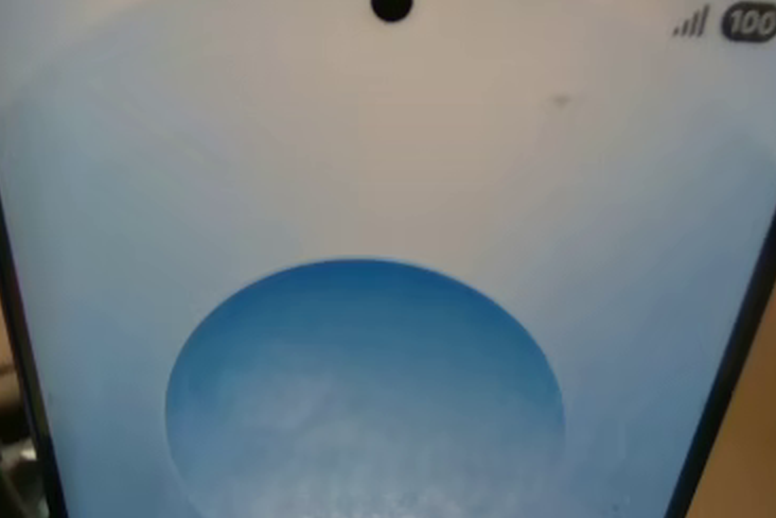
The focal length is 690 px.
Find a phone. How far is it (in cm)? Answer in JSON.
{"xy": [393, 185], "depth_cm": 6.3}
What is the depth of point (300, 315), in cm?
6.9
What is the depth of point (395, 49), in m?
0.06
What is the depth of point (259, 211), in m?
0.06
